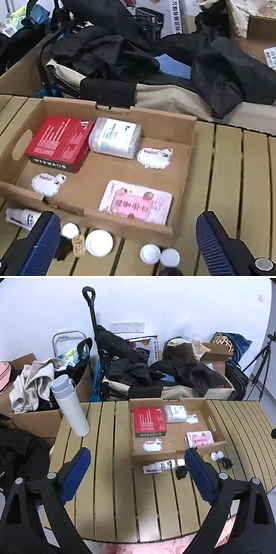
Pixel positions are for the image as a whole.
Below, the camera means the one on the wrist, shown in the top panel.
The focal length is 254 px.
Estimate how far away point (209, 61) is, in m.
0.476
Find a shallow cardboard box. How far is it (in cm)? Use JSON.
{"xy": [185, 133], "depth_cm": 44.8}
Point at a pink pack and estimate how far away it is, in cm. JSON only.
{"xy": [135, 202], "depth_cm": 38.2}
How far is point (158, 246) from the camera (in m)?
0.351
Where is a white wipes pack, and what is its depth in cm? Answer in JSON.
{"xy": [116, 138], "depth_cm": 43.7}
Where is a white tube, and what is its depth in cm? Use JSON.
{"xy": [21, 218], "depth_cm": 37.8}
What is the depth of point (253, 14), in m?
0.590
